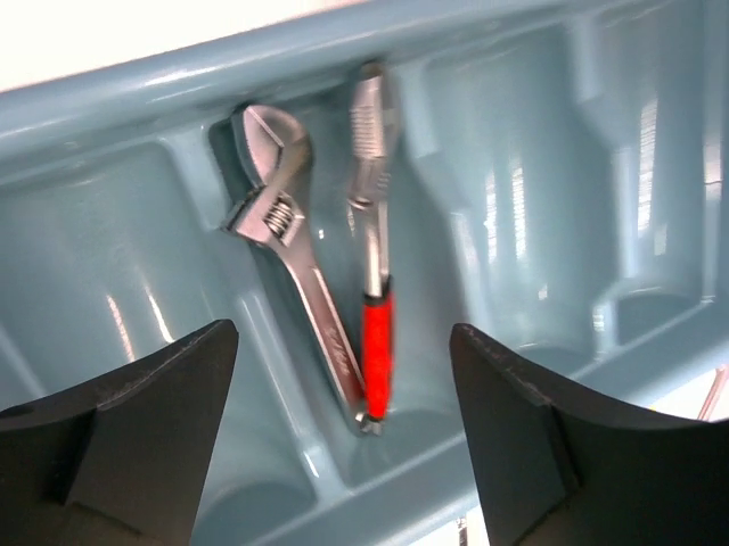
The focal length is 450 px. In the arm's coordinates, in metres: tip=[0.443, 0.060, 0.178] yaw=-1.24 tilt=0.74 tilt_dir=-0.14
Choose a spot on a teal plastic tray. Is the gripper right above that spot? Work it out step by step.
Teal plastic tray: pixel (558, 224)
Spot straight below the gripper: (279, 270)
Gap right in the picture ≈ 0.210 m
Gap up in the picture ≈ 0.015 m
Picture right, in the arm's axes = (cos(yaw), sin(yaw)) = (cos(-1.24), sin(-1.24)) = (0.325, -0.946)
Picture up, in the arm's axes = (-sin(yaw), cos(yaw)) = (0.946, 0.325)
Move = gap right × picture right + gap up × picture up = 0.210 × (0.325, -0.946) + 0.015 × (0.946, 0.325) = (0.082, -0.194) m
Target = tip + move = (0.443, 0.060) + (0.082, -0.194) = (0.525, -0.134) m
Distance to move = √(0.082² + (-0.194)²) = 0.211 m
Lined up (within 0.02 m)? 0.211 ≥ 0.02, so no
